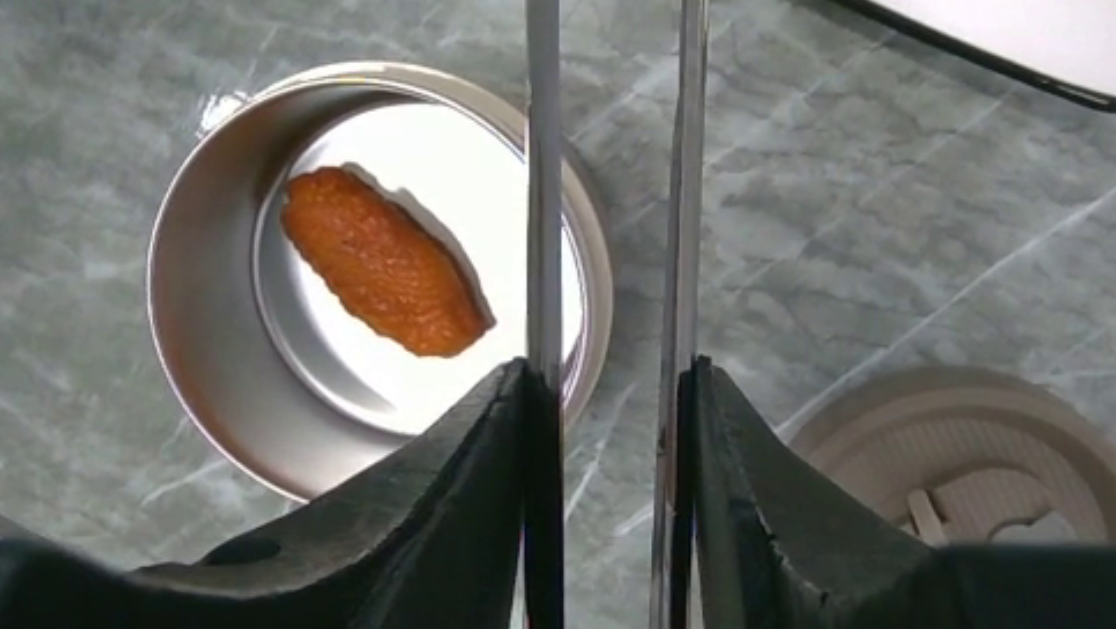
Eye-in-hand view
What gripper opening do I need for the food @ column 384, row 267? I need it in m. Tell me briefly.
Side to side, the width of the food @ column 384, row 267 is about 0.031m.
